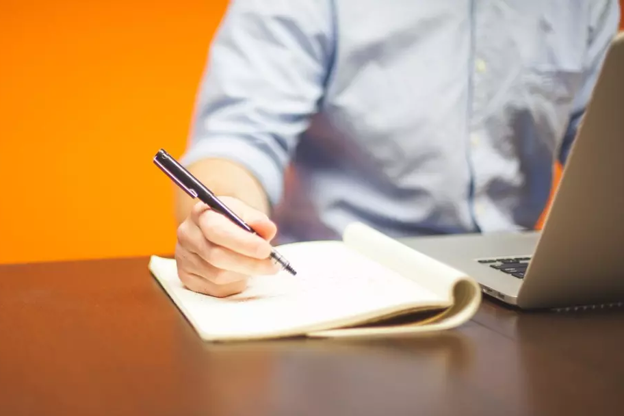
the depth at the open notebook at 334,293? 80.7 cm.
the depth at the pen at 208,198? 81.5 cm.
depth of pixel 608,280 78.7 cm.
